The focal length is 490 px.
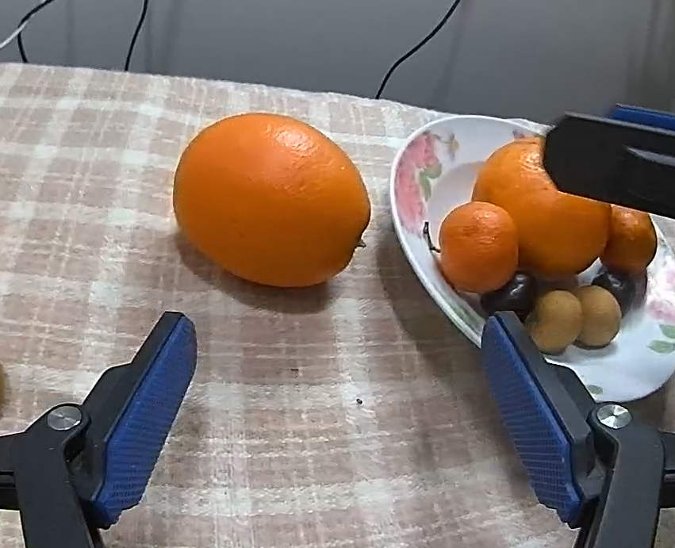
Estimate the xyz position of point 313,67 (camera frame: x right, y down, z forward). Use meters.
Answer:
(-0.024, -0.201, 0.447)

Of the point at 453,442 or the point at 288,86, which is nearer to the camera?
the point at 453,442

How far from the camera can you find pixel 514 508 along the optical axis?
6.44 inches

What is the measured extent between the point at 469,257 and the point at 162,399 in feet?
0.414

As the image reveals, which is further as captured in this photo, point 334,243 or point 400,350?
point 400,350

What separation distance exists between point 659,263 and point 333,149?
0.657 feet

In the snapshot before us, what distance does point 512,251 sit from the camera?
0.186 m

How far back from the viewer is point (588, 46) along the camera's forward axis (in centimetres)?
46.0

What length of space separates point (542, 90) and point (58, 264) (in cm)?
52.7

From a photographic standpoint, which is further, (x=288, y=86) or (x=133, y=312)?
(x=288, y=86)

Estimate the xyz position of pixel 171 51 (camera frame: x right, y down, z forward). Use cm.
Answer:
(-15.9, -20.6, 40.9)

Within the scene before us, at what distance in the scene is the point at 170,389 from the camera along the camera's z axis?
103mm

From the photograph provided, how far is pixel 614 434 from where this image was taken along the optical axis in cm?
7.3

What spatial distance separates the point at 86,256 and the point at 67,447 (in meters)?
0.130

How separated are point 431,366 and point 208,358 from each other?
3.52 inches

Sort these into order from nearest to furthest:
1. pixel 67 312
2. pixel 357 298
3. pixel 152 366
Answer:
pixel 152 366, pixel 67 312, pixel 357 298

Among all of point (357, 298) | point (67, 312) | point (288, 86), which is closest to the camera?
point (67, 312)

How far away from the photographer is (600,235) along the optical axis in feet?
0.670

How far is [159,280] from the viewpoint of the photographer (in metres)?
0.187

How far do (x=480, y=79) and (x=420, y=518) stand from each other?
0.460 metres

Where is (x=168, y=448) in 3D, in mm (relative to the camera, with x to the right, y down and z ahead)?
(-56, 60, 151)

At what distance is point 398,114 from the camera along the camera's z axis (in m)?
0.307

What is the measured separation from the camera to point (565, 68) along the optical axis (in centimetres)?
48.3
